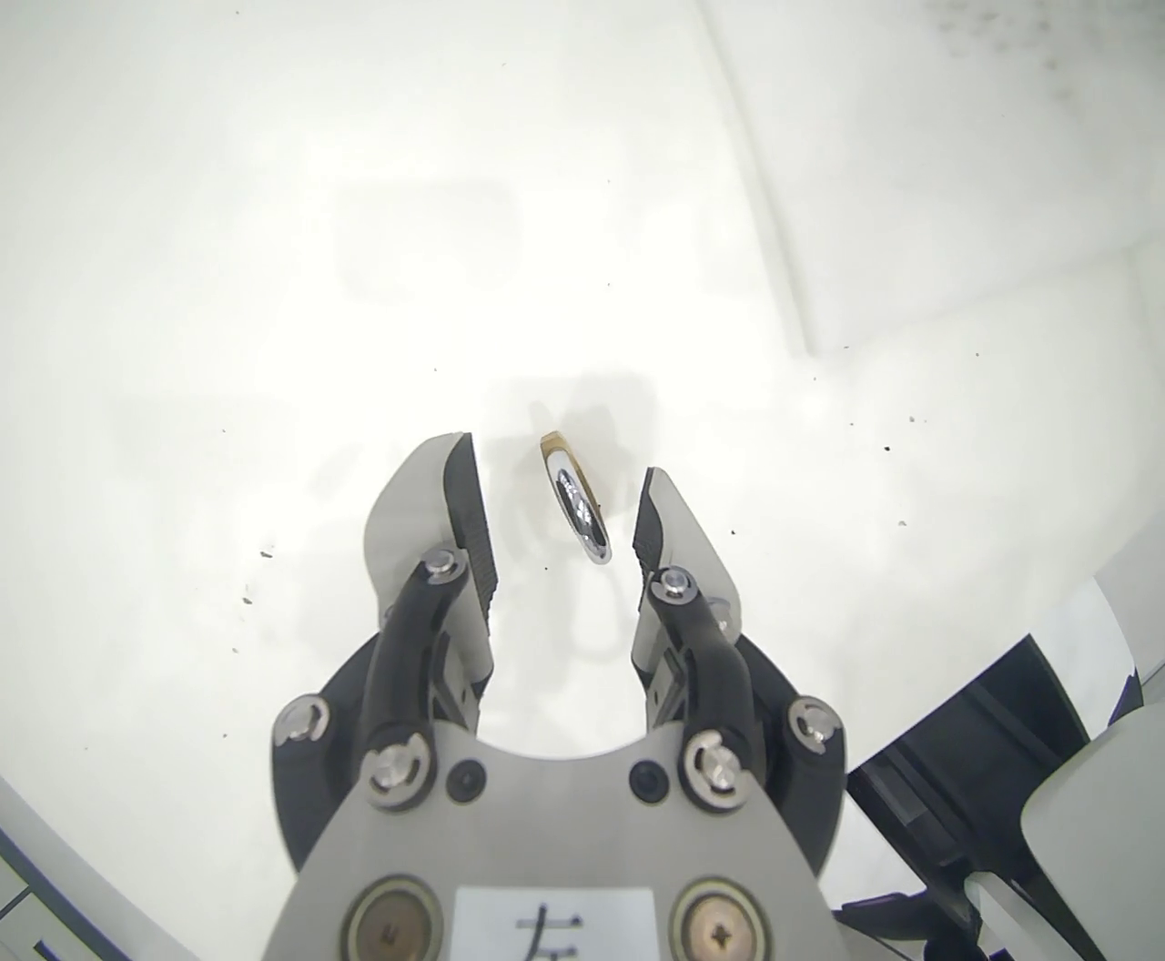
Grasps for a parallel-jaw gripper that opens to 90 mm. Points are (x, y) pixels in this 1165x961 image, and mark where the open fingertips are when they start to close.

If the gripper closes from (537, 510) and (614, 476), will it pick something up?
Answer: Yes

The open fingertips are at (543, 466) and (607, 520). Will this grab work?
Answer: No

